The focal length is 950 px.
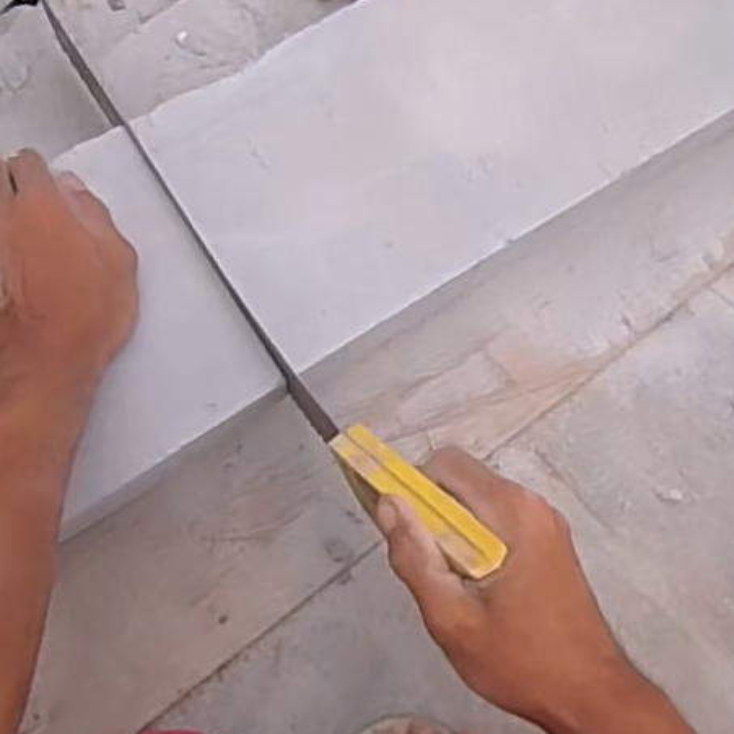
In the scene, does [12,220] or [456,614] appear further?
[12,220]

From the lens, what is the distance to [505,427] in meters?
0.62

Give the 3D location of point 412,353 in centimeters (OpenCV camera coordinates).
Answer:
(2.9, -1.0, 62.5)

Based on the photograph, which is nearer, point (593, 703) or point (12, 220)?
point (593, 703)

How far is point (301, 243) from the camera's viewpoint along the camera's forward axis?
555mm

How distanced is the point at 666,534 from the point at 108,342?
0.37 metres

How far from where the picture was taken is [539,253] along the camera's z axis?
0.65m

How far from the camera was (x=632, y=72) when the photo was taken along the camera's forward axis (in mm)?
602

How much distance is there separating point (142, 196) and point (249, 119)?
8.2 centimetres

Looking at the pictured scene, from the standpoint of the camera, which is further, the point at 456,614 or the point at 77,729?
the point at 77,729

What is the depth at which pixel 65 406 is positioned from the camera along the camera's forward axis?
46.2cm

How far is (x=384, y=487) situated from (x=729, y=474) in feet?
0.89

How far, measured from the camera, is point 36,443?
1.397ft

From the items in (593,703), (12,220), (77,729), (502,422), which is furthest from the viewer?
(502,422)

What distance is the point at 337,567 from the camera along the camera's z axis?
595 millimetres

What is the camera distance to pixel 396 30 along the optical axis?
58.6 cm

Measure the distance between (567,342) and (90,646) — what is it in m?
0.35

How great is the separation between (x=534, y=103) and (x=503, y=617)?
0.33 metres

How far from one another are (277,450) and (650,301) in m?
0.27

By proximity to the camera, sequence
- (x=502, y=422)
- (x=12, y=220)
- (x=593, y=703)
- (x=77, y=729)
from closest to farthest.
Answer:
1. (x=593, y=703)
2. (x=12, y=220)
3. (x=77, y=729)
4. (x=502, y=422)

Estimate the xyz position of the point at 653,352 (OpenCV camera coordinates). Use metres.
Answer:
(0.190, -0.012, 0.640)

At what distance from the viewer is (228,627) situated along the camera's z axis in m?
0.58

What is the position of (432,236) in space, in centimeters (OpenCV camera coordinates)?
(3.9, -7.9, 56.6)
